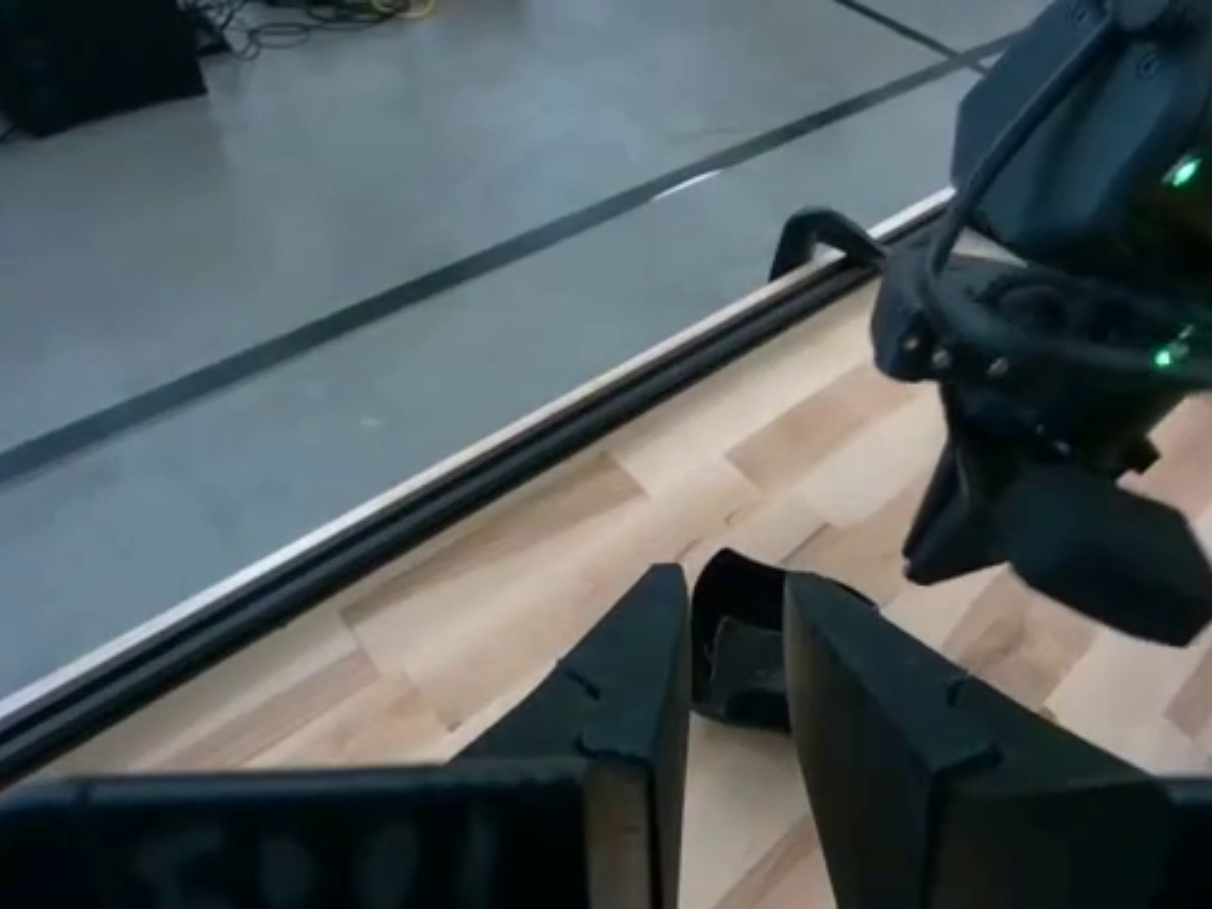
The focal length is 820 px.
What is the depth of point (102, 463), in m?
1.456
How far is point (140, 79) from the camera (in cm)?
213.8
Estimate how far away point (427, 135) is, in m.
2.258
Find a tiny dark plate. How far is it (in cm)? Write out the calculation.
Location: (733, 655)
Edge pixels: (741, 556), (741, 725)
Span in pixels = 725 − 556 = 169 px
Actual span ≈ 8.6 cm
Depth = focal length × actual span / span in pixels = 820 × 8.6 / 169 = 41.7 cm
